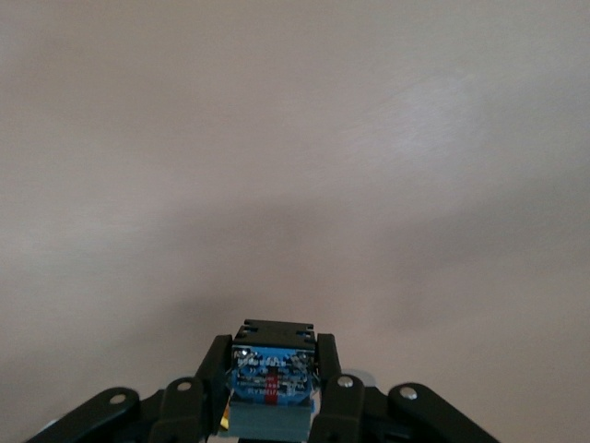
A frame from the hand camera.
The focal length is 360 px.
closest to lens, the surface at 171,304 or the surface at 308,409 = the surface at 308,409
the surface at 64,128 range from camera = 29.6cm
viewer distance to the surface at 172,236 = 30.5cm
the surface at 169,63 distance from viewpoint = 28.7cm
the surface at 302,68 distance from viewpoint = 28.5cm
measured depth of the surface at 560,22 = 27.4cm
